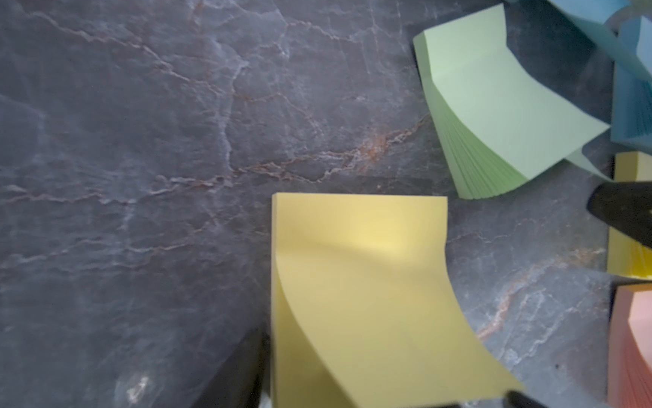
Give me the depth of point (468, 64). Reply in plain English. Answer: Roughly 12.0 cm.
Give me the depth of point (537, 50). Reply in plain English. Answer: Roughly 15.0 cm.
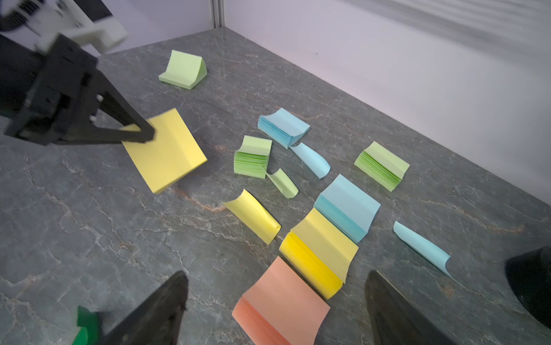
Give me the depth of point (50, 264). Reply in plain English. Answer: Roughly 22.2 cm.
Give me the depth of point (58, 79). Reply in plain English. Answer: Roughly 15.1 cm.
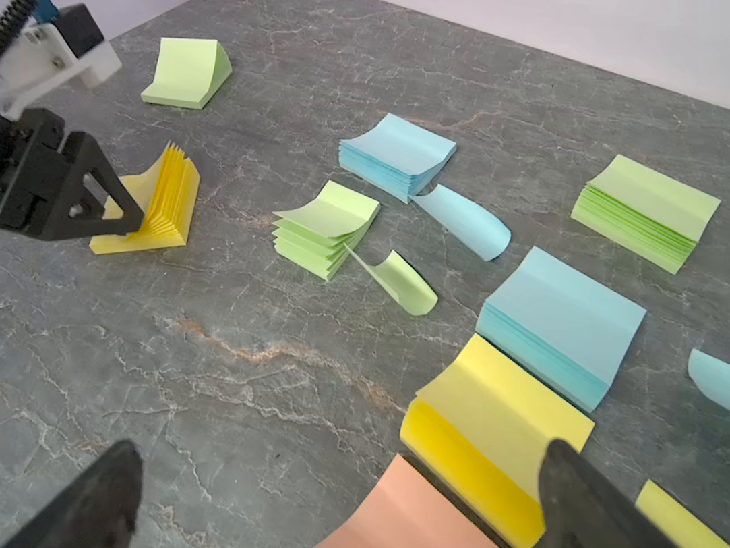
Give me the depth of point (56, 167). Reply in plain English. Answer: Roughly 24.1 cm.
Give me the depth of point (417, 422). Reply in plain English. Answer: Roughly 25.4 cm.
